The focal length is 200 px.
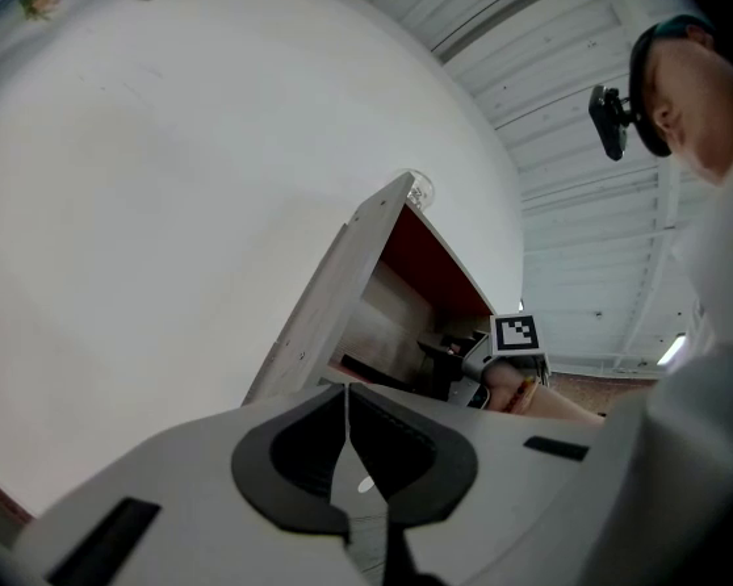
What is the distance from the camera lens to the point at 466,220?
600 millimetres

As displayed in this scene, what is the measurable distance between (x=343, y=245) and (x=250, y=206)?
0.15m

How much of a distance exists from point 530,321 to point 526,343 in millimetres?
34

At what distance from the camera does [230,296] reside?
229mm

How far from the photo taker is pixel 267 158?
0.848ft

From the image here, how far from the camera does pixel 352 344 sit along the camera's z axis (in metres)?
0.34

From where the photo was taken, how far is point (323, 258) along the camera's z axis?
1.008ft

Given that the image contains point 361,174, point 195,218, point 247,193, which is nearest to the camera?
point 195,218

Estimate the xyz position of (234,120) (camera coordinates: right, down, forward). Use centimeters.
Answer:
(-21.2, -29.1, 22.3)

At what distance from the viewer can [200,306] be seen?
0.673 ft

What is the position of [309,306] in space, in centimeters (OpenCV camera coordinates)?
(-7.4, 1.8, 24.8)

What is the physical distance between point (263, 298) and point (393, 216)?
202 millimetres

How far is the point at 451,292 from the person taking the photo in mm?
370

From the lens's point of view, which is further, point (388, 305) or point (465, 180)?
point (465, 180)

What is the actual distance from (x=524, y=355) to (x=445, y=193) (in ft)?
1.63

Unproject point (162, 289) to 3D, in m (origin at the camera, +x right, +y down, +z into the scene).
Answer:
(-0.256, -0.004, 0.177)

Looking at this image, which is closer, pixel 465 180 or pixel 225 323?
pixel 225 323

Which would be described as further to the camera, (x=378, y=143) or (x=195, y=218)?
(x=378, y=143)

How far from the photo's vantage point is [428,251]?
29.5 centimetres

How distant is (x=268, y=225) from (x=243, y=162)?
11.4 centimetres

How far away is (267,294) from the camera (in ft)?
0.84

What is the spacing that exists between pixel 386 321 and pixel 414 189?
24.3 cm

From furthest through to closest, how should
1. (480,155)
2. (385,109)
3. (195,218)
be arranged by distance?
(480,155) > (385,109) > (195,218)
